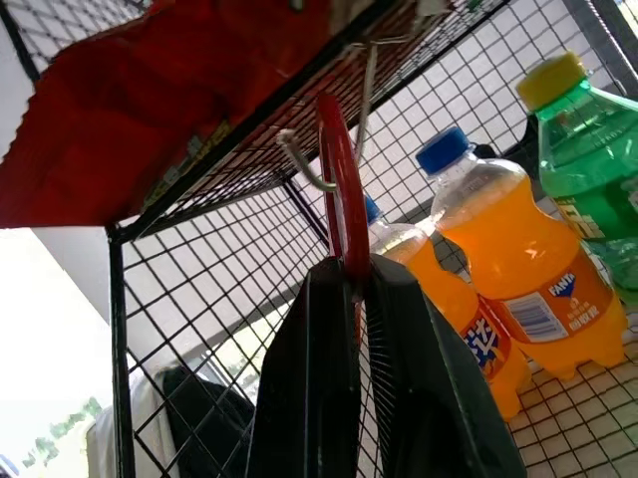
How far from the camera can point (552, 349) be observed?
21.6 centimetres

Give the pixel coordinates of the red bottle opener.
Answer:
(339, 189)

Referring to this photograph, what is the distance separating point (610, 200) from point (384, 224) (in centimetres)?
11.3

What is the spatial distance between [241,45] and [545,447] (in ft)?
0.76

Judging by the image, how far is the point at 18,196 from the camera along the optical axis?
0.352ft

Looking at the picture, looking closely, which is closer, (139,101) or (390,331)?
(390,331)

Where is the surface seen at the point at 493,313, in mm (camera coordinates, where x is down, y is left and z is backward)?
(43, -102, -230)

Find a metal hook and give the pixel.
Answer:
[298, 165]

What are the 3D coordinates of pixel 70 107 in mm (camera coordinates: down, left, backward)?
(-30, 56, -89)

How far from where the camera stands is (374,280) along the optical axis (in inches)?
3.26

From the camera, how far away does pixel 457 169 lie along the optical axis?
219 millimetres

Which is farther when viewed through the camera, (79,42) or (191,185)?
(191,185)

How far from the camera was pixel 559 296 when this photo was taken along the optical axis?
203 mm

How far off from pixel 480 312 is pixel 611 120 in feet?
0.37

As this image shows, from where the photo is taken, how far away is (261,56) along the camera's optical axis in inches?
3.55

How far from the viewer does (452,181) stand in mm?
221

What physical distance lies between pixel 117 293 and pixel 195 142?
0.191 ft

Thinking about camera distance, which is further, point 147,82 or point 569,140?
point 569,140

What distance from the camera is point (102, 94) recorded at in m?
0.09
